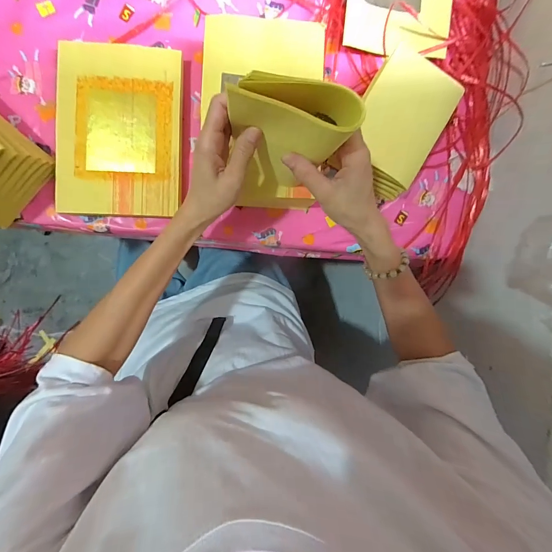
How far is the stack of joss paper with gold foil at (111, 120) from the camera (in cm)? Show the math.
Endpoints: (118, 44), (118, 216)
Actual span ≈ 24.1 cm
Apparent span = 216 - 44 = 172 px
Focal length ≈ 300 px
Depth = focal length · actual span / apparent span = 300 · 24.1 / 172 = 42.0 cm
